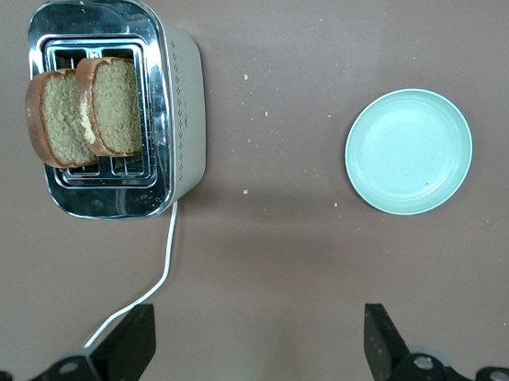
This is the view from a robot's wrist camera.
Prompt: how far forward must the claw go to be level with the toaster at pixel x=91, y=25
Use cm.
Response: Around 22.7 centimetres

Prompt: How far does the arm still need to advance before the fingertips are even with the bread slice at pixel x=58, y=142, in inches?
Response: Around 8.2 inches

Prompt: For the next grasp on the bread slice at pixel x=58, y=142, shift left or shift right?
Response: Left

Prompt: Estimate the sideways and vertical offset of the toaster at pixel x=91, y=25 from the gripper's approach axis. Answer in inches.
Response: 7.6 inches to the left, then 8.0 inches up

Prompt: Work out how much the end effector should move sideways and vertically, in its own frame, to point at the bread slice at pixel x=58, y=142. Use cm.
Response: 22.3 centimetres to the left, then 7.9 centimetres up

